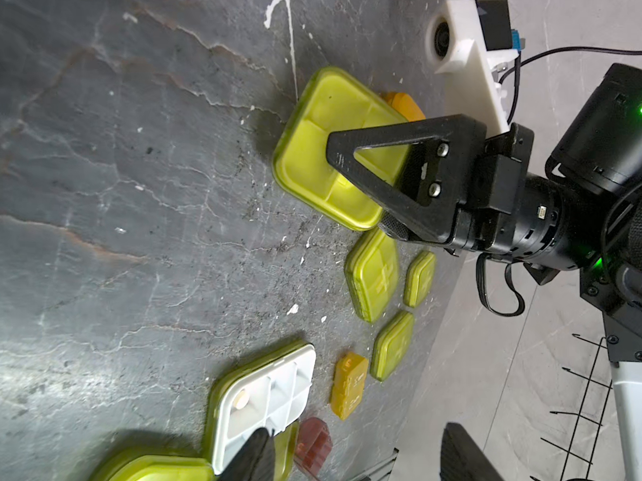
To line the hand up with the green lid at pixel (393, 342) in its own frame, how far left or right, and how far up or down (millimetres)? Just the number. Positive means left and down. (-49, 203)
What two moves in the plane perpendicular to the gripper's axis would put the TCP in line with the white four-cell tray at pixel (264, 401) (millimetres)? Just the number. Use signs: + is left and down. (63, 96)
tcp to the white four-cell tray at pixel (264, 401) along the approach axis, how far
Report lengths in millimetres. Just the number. 100
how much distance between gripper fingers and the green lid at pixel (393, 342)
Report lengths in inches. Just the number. 13.9
